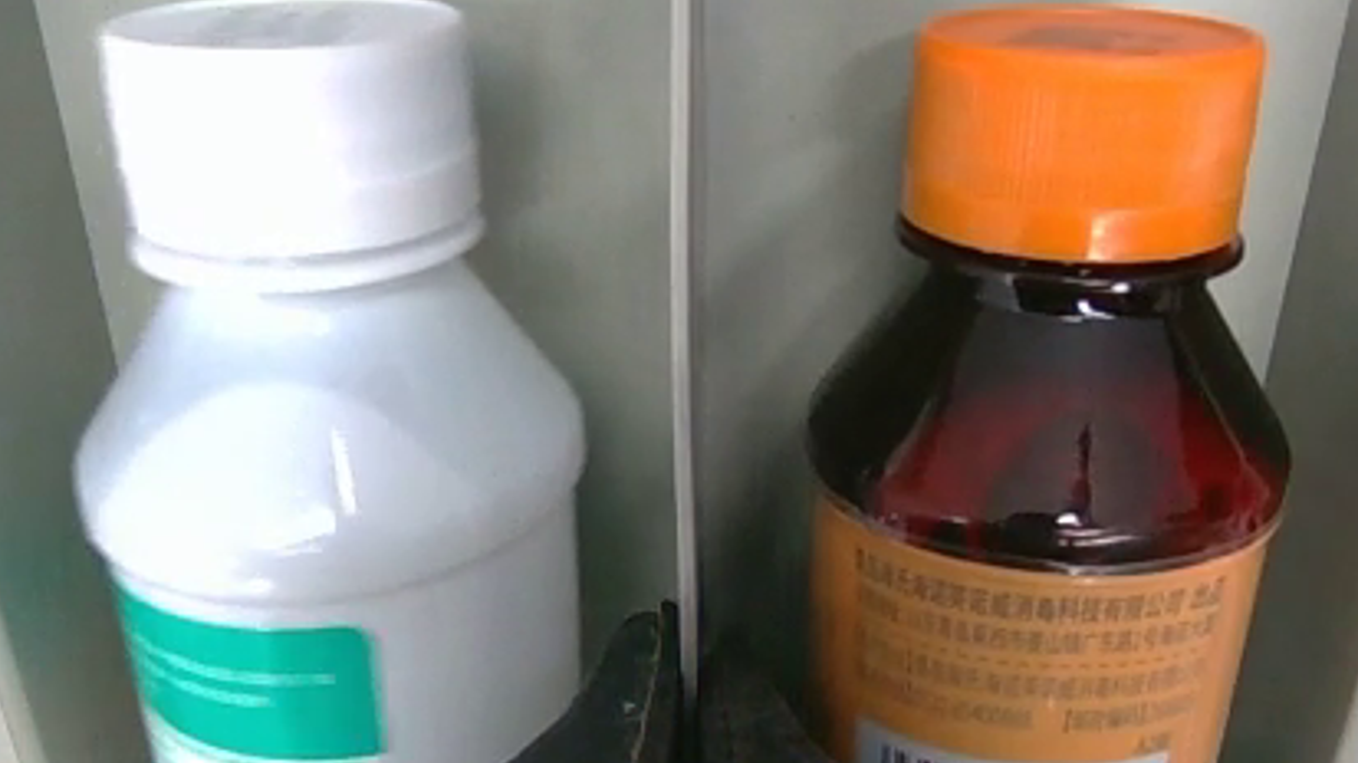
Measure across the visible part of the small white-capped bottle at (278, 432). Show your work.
True span ≈ 4.3 cm
Endpoints: (87, 432), (580, 432)
Apparent span = 580 − 87 = 493 px
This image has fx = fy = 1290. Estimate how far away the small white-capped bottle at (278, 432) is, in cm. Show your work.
Distance from the camera = focal length × true span / apparent span = 1290 × 4.3 / 493 = 11.3 cm
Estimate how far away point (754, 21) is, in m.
0.130
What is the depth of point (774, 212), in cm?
14.2
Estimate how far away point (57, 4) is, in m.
0.130
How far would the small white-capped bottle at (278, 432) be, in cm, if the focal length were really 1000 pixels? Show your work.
Distance from the camera = focal length × true span / apparent span = 1000 × 4.3 / 493 = 8.7 cm
